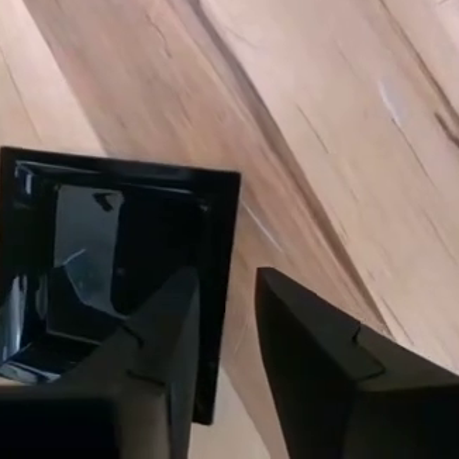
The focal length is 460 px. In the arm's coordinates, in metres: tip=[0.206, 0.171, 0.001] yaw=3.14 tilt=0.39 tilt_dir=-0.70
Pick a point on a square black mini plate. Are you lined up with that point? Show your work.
Square black mini plate: at (106, 221)
Going straight down, the gripper lands at: (240, 275)
Gap right in the picture ≈ -0.034 m
Gap up in the picture ≈ 0.014 m
Picture right, in the arm's axes = (cos(yaw), sin(yaw)) = (cos(3.14), sin(3.14)) = (-1.000, 0.002)
Picture up, in the arm's axes = (-sin(yaw), cos(yaw)) = (-0.002, -1.000)
Move = gap right * picture right + gap up * picture up = -0.034 * (-1.000, 0.002) + 0.014 * (-0.002, -1.000) = (0.034, -0.014) m
Target = tip + move = (0.206, 0.171) + (0.034, -0.014) = (0.240, 0.157) m
Length of the move = sqrt(0.034^2 + (-0.014)^2) = 0.037 m
Lined up (within 0.02 m)? 0.037 >= 0.02, so no
